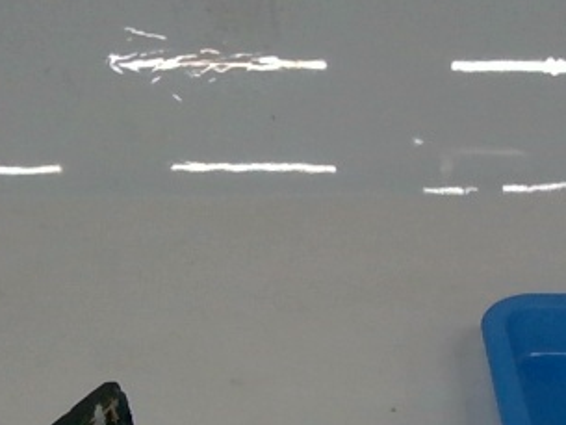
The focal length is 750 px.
Tell me how far into the scene the spot at (509,238) sits, measured from the camera.
(A) 1.07 meters
(B) 0.55 meters
(C) 0.28 meters
(D) 2.10 meters
(B) 0.55 meters
What distance is the spot at (412,336) from the camera at?
(A) 0.45 meters
(B) 0.24 meters
(C) 0.13 meters
(D) 0.86 meters
(A) 0.45 meters
Out of the spot at (218,140) and the spot at (244,373), which one is the farther away?
(A) the spot at (244,373)
(B) the spot at (218,140)
(B) the spot at (218,140)
Depth-wise, the spot at (409,225) or the spot at (425,318): which comes first?
(A) the spot at (425,318)
(B) the spot at (409,225)
(A) the spot at (425,318)
